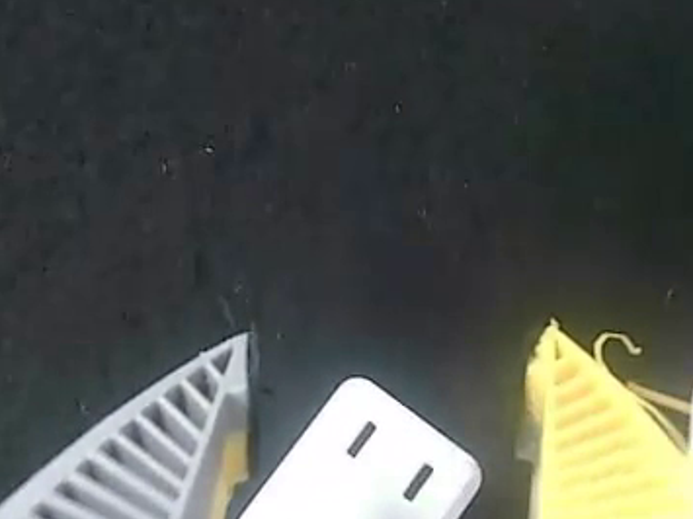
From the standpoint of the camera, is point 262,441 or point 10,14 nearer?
point 262,441

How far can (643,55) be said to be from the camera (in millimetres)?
203

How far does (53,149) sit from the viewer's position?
0.194 metres

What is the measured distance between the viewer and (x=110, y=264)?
184 millimetres

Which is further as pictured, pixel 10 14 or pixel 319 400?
pixel 10 14

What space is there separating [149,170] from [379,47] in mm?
59

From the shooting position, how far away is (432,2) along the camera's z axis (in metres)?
0.207

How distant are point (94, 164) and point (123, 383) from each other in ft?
0.160

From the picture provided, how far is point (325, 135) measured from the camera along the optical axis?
0.195 meters

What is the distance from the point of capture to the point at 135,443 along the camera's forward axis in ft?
0.345

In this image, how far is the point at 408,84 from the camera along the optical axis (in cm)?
19.9

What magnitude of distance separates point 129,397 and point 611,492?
108mm

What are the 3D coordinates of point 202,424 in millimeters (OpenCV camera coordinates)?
(-18, 20, 109)

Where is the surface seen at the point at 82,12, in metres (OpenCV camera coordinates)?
(-0.061, -0.057, 0.206)

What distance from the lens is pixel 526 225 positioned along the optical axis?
188 mm

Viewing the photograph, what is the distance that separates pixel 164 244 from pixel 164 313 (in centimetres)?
1.5

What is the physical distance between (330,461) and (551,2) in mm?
120

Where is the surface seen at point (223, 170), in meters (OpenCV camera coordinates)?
(-0.027, -0.019, 0.192)

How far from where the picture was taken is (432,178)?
7.55 inches

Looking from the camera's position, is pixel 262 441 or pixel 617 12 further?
pixel 617 12

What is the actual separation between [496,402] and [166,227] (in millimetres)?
77
